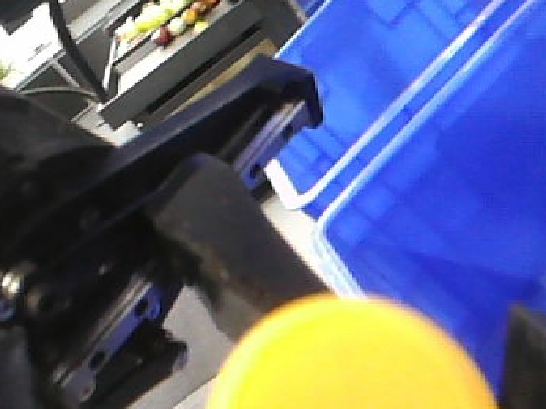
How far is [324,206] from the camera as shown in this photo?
1.972 feet

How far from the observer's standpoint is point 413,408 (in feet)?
0.33

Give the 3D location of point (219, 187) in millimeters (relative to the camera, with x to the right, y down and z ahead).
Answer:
(-13, -4, 180)

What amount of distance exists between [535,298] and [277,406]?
52.0 centimetres

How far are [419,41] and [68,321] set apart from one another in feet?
2.76

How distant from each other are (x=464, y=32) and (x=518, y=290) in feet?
0.66

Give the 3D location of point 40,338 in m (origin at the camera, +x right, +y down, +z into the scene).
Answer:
(-0.052, 0.030, 0.174)

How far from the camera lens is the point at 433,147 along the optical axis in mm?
548

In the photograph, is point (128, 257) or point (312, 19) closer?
point (128, 257)

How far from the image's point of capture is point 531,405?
0.11m

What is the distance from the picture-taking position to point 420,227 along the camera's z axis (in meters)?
0.56

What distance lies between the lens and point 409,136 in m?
0.54

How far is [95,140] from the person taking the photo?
185 mm

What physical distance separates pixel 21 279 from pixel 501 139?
45.2cm

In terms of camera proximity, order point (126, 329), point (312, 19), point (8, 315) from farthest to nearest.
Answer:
1. point (312, 19)
2. point (126, 329)
3. point (8, 315)

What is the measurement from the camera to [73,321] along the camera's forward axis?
178mm

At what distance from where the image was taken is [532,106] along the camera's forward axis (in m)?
0.56

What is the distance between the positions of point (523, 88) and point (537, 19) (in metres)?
0.05

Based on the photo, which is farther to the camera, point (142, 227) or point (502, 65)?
point (502, 65)

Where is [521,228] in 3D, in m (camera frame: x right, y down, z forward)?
(0.185, 0.018, 0.581)

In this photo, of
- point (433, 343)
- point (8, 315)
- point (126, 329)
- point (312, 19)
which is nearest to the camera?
point (433, 343)

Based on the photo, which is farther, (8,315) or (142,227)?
(142,227)

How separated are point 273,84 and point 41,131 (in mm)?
63
